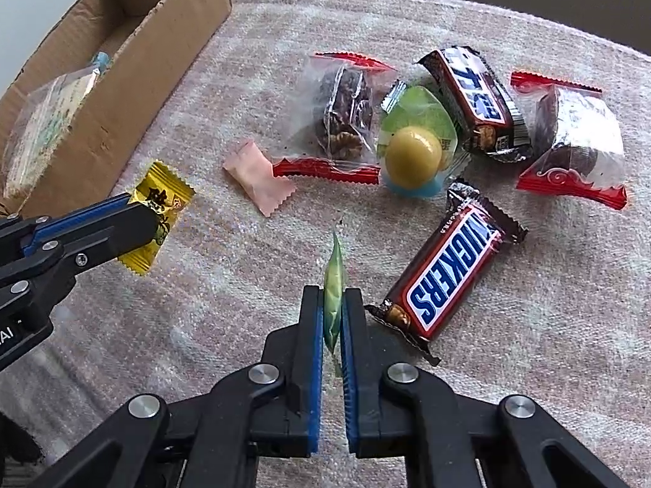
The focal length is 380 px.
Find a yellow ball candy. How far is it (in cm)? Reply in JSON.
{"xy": [414, 153], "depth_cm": 16.4}
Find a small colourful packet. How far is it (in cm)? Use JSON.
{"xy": [163, 189], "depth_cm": 15.8}
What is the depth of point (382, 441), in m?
0.066
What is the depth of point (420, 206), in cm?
17.7
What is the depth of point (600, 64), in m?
0.184
